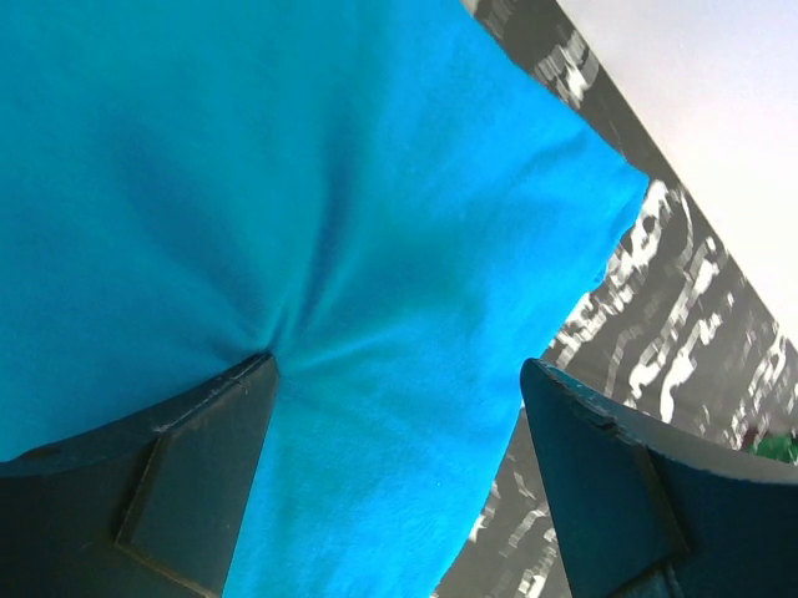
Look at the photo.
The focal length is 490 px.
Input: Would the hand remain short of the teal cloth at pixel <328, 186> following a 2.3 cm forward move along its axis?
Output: yes
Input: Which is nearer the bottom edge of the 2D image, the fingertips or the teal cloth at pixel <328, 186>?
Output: The fingertips.
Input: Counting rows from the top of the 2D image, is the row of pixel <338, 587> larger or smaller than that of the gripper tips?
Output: Larger.
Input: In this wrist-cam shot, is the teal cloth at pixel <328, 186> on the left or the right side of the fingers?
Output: Left.
